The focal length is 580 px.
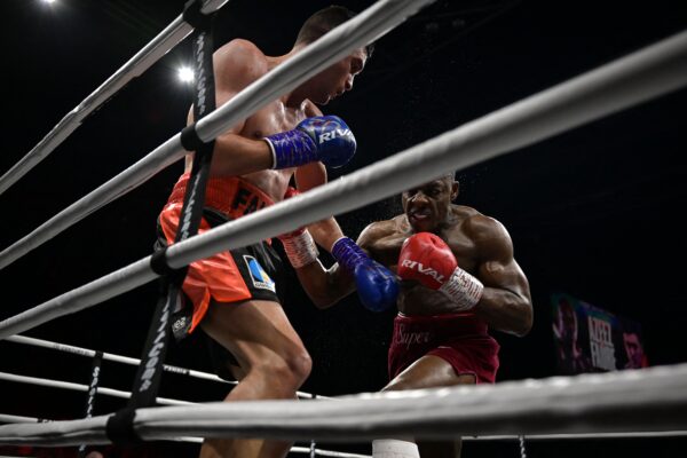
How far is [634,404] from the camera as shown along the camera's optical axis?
364 millimetres

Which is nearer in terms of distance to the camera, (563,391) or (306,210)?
(563,391)

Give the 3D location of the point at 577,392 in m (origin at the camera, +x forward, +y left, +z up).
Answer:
(0.39, -0.16, -0.11)

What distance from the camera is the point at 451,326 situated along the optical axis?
6.25 feet

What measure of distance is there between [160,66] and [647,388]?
4669 millimetres

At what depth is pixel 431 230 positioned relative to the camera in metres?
2.11

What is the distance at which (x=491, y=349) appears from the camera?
1.88 m

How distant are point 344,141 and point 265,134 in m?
0.22

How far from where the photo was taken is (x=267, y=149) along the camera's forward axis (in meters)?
1.17

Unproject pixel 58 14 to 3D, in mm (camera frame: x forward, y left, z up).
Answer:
(3934, 1928, 1455)

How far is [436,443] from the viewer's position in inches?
69.3

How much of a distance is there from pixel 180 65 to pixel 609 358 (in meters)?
6.32

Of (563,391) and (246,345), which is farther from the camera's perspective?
(246,345)

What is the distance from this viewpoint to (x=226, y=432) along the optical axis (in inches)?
23.8

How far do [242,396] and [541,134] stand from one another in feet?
2.43

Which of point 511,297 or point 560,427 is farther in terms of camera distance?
point 511,297

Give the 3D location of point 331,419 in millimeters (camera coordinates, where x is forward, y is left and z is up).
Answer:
(508, 11, -167)

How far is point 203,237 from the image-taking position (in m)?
0.80

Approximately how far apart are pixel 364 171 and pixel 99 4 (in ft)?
13.1

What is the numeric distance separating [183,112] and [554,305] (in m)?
4.92

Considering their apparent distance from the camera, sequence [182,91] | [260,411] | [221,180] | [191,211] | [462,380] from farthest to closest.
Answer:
[182,91]
[462,380]
[221,180]
[191,211]
[260,411]

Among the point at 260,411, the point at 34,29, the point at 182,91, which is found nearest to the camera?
the point at 260,411

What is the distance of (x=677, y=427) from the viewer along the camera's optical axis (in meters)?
0.37
